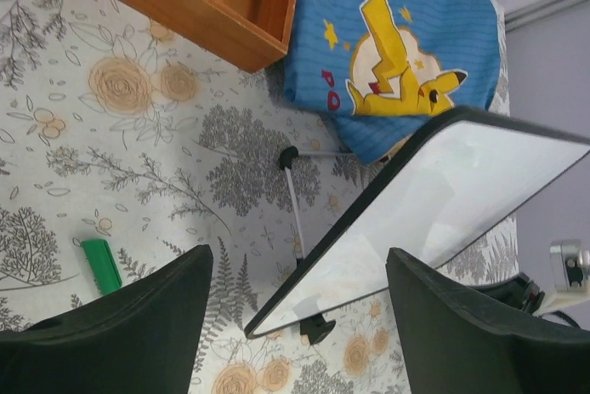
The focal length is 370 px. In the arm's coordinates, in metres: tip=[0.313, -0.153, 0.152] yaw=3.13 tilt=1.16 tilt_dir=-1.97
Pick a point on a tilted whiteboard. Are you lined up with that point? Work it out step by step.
Tilted whiteboard: at (436, 204)
Going straight down, the gripper lands at: (165, 255)
Gap right in the picture ≈ 0.111 m
Gap up in the picture ≈ 0.031 m
Picture right, in the arm's axes = (cos(yaw), sin(yaw)) = (cos(3.13), sin(3.13)) = (-1.000, 0.012)
Picture up, in the arm's axes = (-sin(yaw), cos(yaw)) = (-0.012, -1.000)
Move = gap right × picture right + gap up × picture up = 0.111 × (-1.000, 0.012) + 0.031 × (-0.012, -1.000) = (-0.111, -0.030) m
Goal = tip + move = (0.313, -0.153) + (-0.111, -0.030) = (0.202, -0.183) m
Distance to move = √((-0.111)² + (-0.030)²) = 0.115 m
Lined up (within 0.02 m)? 0.115 ≥ 0.02, so no
